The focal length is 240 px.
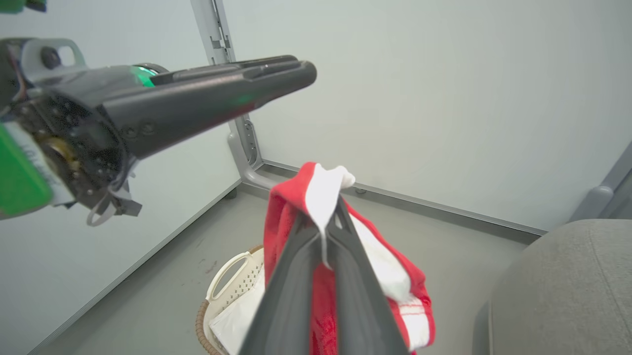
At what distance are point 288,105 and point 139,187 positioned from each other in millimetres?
446

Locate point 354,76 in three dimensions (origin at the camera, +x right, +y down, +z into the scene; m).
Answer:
(0.095, -0.249, 0.594)

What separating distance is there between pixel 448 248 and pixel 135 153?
725 millimetres

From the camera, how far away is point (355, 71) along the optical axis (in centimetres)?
58.6

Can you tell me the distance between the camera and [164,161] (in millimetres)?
589

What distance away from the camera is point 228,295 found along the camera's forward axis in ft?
1.563

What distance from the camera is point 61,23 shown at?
1.216 feet

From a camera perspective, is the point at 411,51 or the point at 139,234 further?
the point at 139,234

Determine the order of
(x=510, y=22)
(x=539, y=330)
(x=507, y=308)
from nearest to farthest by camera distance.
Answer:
(x=539, y=330) < (x=507, y=308) < (x=510, y=22)

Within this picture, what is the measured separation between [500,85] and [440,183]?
26.7 cm

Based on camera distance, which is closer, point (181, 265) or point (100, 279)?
point (100, 279)

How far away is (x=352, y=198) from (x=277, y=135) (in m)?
0.335

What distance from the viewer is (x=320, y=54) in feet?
1.981

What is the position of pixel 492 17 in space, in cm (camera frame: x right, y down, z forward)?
(31.2, -28.6, 41.4)

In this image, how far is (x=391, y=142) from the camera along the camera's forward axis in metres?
0.644

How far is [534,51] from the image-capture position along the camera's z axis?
41.3cm

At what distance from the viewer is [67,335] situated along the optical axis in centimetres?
53.9

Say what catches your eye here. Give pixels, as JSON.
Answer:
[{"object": "basket", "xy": [232, 276]}]
